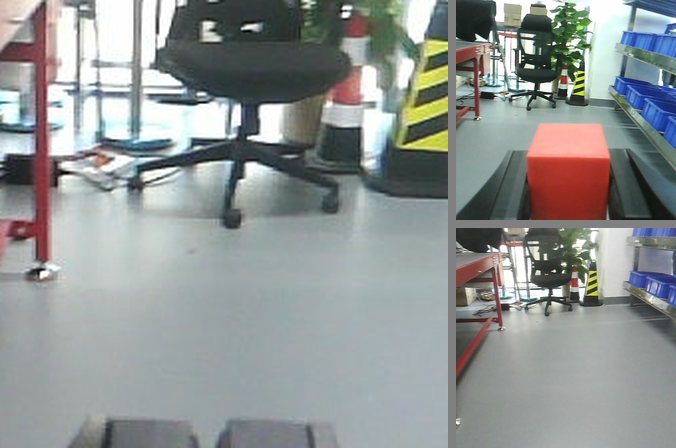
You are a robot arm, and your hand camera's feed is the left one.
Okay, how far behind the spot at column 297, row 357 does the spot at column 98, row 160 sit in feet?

roughly 3.9 ft

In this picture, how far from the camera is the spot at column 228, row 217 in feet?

roughly 9.2 ft

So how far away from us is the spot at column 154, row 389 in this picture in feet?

roughly 6.3 ft

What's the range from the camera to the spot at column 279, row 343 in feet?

roughly 7.0 ft

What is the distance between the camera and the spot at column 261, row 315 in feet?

roughly 7.4 ft

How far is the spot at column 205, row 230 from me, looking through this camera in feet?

roughly 9.1 ft

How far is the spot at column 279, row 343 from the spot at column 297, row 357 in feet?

roughly 0.2 ft

